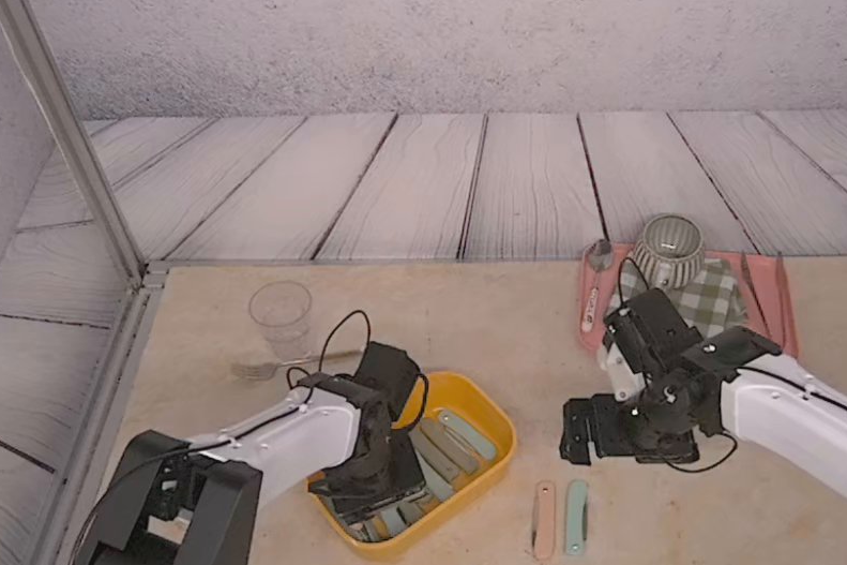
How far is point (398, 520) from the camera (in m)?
0.942
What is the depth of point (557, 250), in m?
1.259
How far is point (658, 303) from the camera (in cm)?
73.5
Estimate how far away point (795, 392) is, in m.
0.596
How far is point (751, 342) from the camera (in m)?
0.661
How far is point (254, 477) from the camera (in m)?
0.522
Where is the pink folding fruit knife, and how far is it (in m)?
(543, 528), 0.951 m
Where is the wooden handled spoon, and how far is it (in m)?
(263, 371), 1.102 m
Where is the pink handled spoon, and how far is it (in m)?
(600, 252), 1.231 m
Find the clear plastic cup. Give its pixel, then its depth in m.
(285, 308), 1.125 m
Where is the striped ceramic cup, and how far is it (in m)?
(669, 248), 1.221 m
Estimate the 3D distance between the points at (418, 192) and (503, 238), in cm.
15.5
